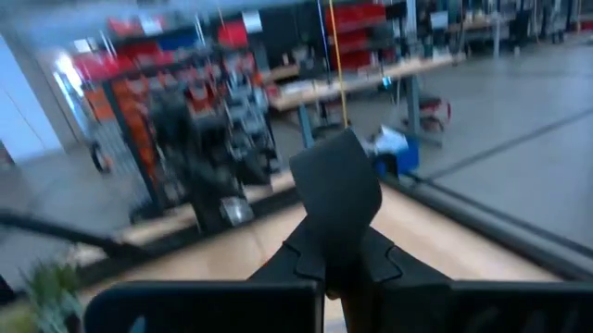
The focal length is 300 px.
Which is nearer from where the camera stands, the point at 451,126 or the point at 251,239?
the point at 251,239

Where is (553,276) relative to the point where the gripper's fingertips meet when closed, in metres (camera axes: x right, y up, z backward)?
(0.301, -0.114, -0.254)

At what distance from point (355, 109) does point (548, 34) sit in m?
3.933

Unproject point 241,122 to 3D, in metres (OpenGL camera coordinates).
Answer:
(-0.392, 0.316, -2.079)

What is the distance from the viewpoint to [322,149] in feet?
0.249

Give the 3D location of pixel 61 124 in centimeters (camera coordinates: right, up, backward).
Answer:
(-332.5, 61.5, -418.1)

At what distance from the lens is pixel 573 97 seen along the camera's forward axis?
3.078 meters

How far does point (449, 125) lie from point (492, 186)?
4.226 ft

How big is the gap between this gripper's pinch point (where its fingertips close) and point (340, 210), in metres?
0.035

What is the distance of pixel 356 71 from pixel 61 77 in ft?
13.026

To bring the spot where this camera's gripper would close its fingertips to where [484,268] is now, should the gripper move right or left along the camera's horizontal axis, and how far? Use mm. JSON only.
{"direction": "right", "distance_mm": 236}

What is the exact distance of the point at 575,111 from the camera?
2.759 m

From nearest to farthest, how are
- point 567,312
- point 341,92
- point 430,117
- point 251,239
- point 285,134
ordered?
point 567,312, point 251,239, point 341,92, point 430,117, point 285,134

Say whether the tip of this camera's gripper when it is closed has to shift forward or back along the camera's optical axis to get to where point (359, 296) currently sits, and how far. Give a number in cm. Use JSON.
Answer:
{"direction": "back", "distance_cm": 3.8}

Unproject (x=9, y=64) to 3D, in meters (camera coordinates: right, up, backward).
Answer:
(-3.667, 1.322, -3.795)

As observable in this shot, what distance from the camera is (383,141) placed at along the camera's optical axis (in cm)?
238.8

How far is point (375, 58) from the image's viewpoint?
274.6 cm

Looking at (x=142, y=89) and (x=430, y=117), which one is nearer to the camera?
(x=142, y=89)

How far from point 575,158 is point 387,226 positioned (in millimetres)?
2349

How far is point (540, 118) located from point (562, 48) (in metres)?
3.748

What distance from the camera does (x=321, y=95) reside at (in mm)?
2187

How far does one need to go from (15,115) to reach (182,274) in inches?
197.32

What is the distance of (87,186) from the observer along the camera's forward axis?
3240 millimetres

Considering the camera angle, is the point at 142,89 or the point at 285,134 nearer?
the point at 142,89

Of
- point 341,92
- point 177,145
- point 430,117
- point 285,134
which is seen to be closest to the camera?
point 177,145

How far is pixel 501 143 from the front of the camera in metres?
2.471

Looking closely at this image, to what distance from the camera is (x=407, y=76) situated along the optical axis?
2.632 m
